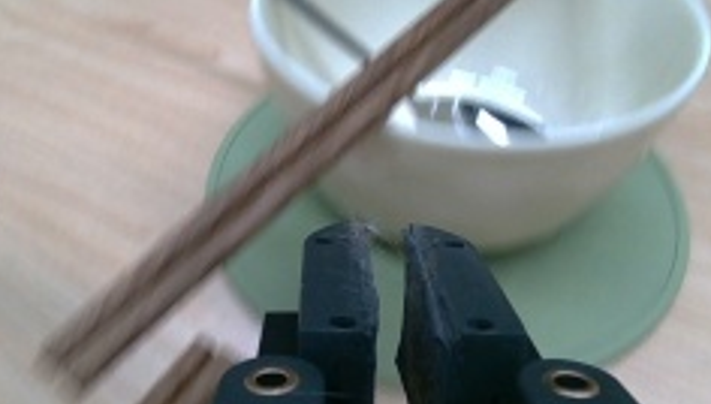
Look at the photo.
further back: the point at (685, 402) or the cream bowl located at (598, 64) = the cream bowl located at (598, 64)
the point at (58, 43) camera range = 29.5 centimetres
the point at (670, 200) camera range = 22.6 centimetres
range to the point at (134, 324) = 10.7 centimetres
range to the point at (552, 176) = 15.3 centimetres
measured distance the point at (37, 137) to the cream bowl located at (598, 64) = 20.3 centimetres
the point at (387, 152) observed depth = 15.3 centimetres
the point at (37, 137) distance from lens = 25.0 centimetres
